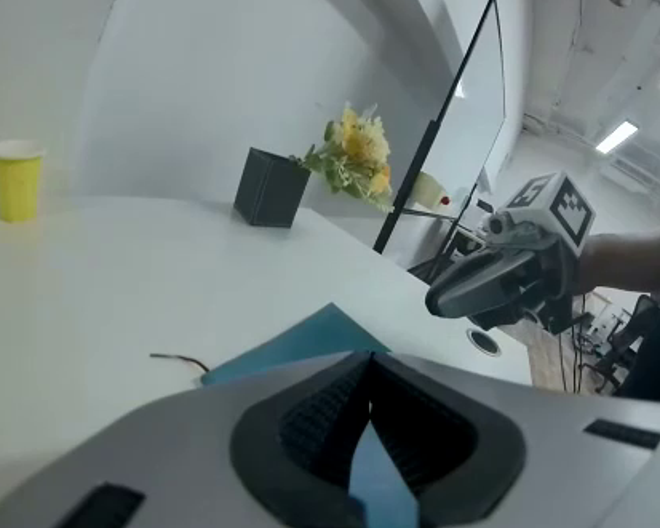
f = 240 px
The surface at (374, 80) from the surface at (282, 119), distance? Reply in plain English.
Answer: It's about 42 cm.
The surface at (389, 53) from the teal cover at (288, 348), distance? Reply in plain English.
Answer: It's about 102 cm.
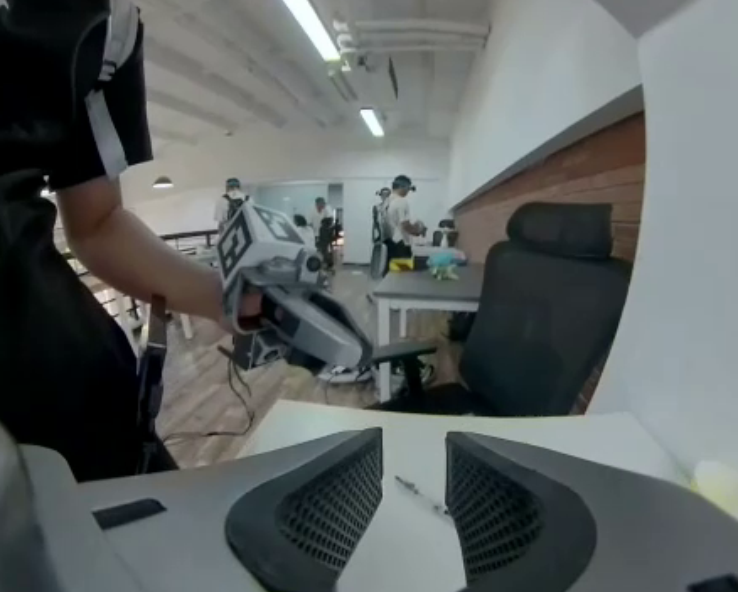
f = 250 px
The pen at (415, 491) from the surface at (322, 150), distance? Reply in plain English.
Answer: It's about 556 cm.
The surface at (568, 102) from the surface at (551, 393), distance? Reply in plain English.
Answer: It's about 93 cm.
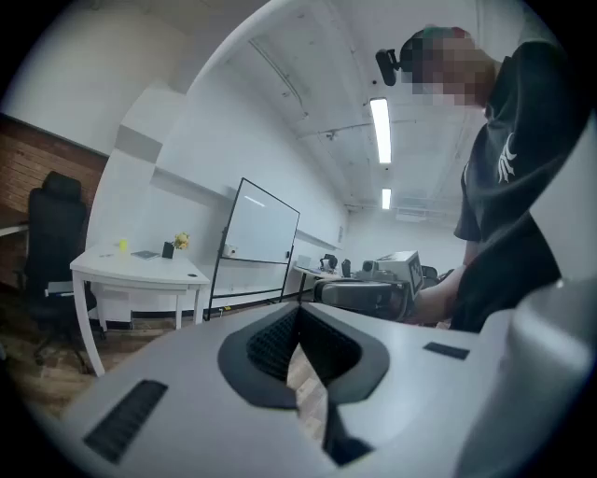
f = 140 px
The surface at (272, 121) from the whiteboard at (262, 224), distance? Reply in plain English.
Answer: It's about 161 cm.
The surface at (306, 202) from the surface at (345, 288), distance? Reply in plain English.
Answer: It's about 276 cm.
